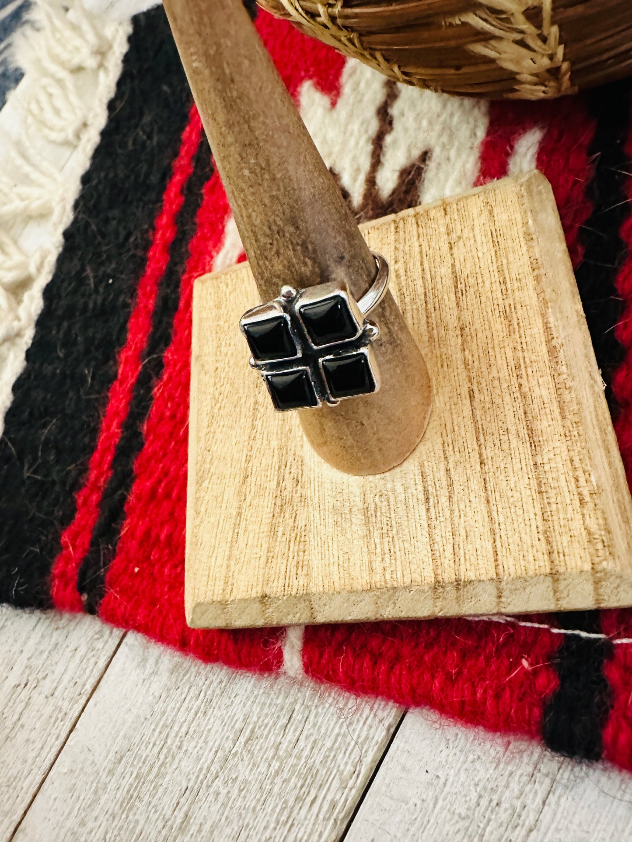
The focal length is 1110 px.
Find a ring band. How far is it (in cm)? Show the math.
Pixel: (376, 286)
Edge pixels: (366, 315), (384, 257)
Span in pixels = √((384 − 366)² + (315 − 257)²) = 61 px
Actual span ≈ 1.1 cm
Depth = focal length × actual span / span in pixels = 1110 × 1.1 / 61 = 20.0 cm
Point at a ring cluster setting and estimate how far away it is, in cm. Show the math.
Pixel: (317, 344)
Edge pixels: (263, 377), (386, 288)
Span in pixels = √((386 − 263)² + (377 − 288)²) = 152 px
Actual span ≈ 2.6 cm
Depth = focal length × actual span / span in pixels = 1110 × 2.6 / 152 = 19.0 cm
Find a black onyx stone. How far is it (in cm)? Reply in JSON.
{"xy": [329, 321], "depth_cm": 18.4}
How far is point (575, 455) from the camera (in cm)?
20.3
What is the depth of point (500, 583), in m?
0.202
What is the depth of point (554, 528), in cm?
20.0
